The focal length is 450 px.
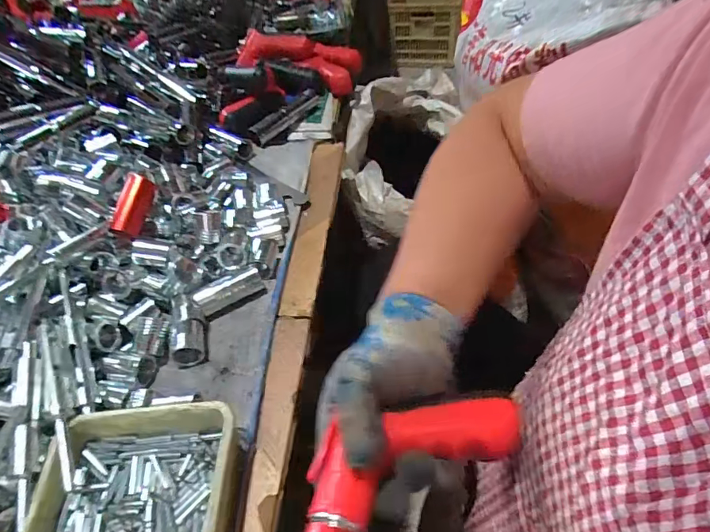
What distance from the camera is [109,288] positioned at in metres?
0.446

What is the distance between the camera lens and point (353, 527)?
229 mm

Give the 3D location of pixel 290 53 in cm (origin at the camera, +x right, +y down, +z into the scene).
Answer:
(-10.9, -35.9, 77.1)

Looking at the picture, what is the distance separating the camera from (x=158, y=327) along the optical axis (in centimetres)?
41.9

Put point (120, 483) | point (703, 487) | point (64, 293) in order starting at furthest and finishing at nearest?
point (64, 293) > point (120, 483) > point (703, 487)

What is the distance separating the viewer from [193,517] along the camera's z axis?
32.1 cm

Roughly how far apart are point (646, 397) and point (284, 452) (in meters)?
0.258

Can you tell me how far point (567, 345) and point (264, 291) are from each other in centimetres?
29.6

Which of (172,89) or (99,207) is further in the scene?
(172,89)

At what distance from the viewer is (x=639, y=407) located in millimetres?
204

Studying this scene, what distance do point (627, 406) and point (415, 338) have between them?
4.93 inches

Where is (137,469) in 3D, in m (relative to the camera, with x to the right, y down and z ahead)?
(-0.168, 0.158, 0.351)

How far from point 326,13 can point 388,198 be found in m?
0.490

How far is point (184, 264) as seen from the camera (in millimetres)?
445

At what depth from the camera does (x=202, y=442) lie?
35.6 cm

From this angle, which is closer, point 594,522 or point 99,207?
point 594,522

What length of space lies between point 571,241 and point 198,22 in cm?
75.0

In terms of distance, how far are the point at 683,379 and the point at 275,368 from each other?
1.026ft

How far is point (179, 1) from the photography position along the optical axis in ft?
3.079

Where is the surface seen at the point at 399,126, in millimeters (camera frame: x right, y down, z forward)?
(84, -262, 853)

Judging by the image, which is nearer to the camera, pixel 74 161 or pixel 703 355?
pixel 703 355

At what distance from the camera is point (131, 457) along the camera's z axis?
14.05 inches

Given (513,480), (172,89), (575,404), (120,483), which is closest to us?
(575,404)
